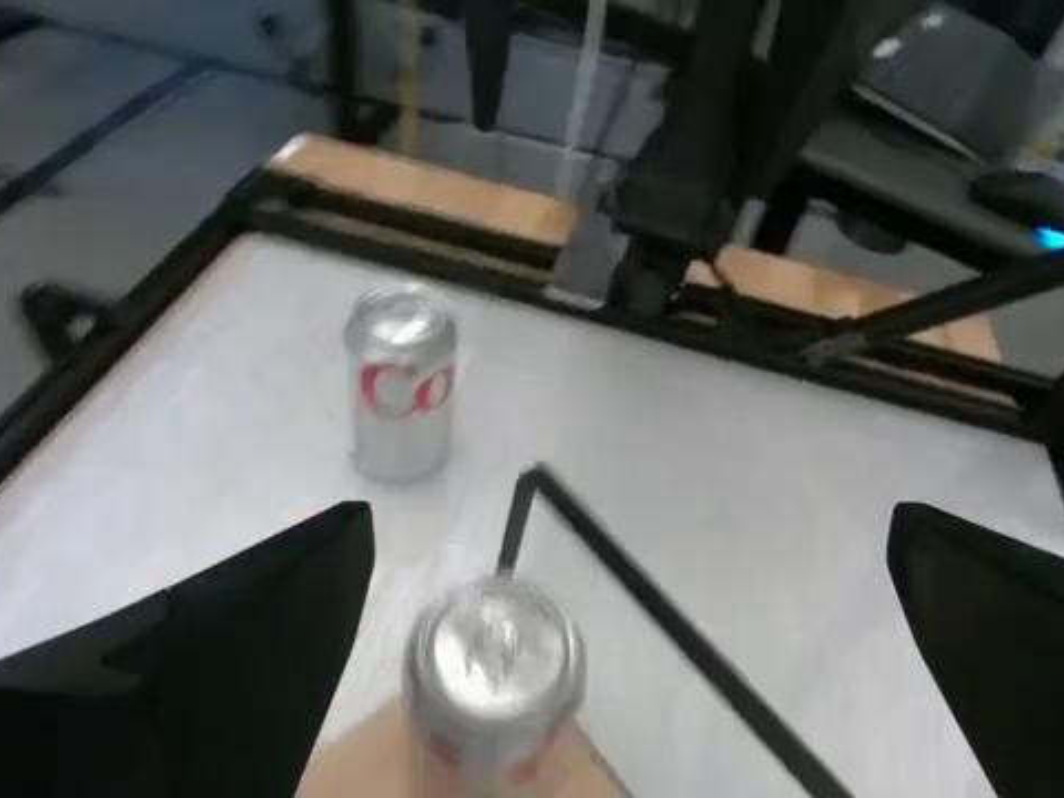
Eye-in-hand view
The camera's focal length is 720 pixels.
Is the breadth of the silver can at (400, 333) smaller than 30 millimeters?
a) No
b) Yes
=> a
